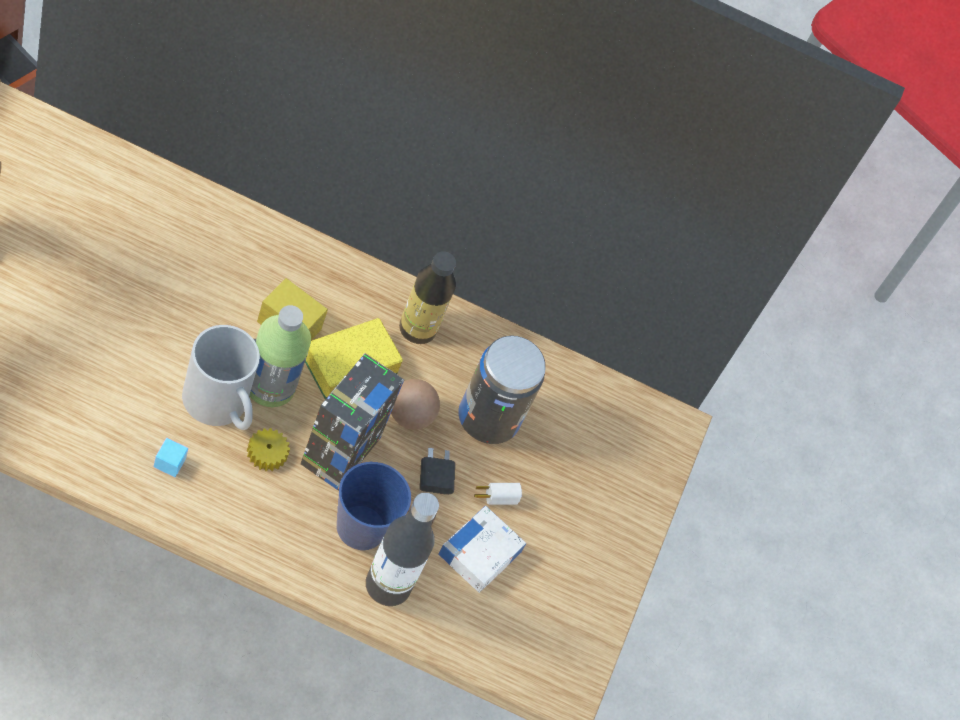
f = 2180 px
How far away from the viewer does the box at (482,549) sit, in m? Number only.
2.78

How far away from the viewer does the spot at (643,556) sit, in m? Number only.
2.86

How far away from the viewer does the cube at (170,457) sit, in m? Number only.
2.74

